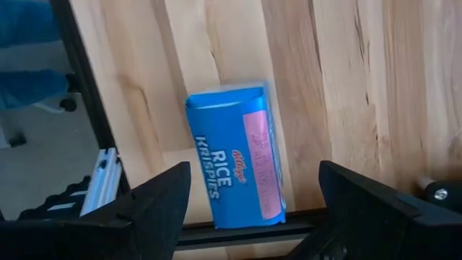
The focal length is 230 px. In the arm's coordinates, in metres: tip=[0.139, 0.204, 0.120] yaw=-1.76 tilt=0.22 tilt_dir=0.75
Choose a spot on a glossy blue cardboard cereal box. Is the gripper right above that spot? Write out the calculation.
Glossy blue cardboard cereal box: at (237, 156)
Going straight down, the gripper lands at: (258, 167)
Gap right in the picture: about -0.010 m
Gap up in the picture: about 0.005 m
Picture right, in the arm's axes = (cos(yaw), sin(yaw)) = (cos(-1.76), sin(-1.76)) = (-0.188, -0.982)
Picture up, in the arm's axes = (-sin(yaw), cos(yaw)) = (0.982, -0.188)
Move = gap right * picture right + gap up * picture up = -0.010 * (-0.188, -0.982) + 0.005 * (0.982, -0.188) = (0.007, 0.009) m
New position = tip + move = (0.139, 0.204) + (0.007, 0.009) = (0.146, 0.213) m
Length of the move = sqrt(0.007^2 + 0.009^2) = 0.011 m
Lined up (within 0.02 m)? 0.011 < 0.02, so yes
